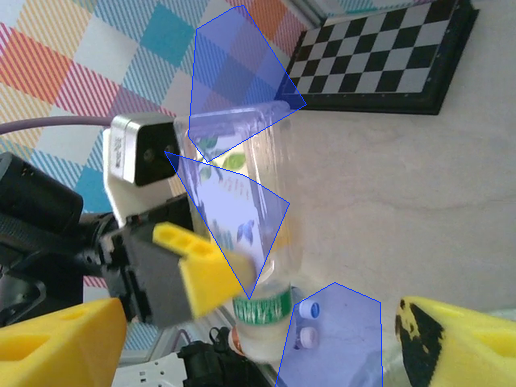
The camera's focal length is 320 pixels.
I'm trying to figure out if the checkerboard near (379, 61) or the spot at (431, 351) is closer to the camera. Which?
The spot at (431, 351).

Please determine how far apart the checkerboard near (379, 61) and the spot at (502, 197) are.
11.7 inches.

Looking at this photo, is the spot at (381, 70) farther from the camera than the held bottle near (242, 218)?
Yes.

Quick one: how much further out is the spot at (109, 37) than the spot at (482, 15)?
3.4 inches.

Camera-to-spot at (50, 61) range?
21.1 inches.

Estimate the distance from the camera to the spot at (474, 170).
16.9 inches.

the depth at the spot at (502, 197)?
15.7 inches.

